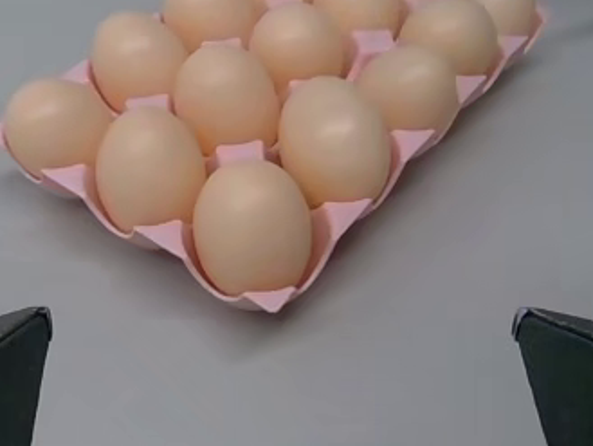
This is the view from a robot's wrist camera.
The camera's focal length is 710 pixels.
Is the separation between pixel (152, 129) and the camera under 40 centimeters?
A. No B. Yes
B
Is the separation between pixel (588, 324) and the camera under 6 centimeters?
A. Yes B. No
B
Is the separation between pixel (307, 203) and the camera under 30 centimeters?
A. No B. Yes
B
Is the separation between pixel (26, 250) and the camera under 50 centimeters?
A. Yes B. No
A
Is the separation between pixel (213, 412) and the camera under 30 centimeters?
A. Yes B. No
A
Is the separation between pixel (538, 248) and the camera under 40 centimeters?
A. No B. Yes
B
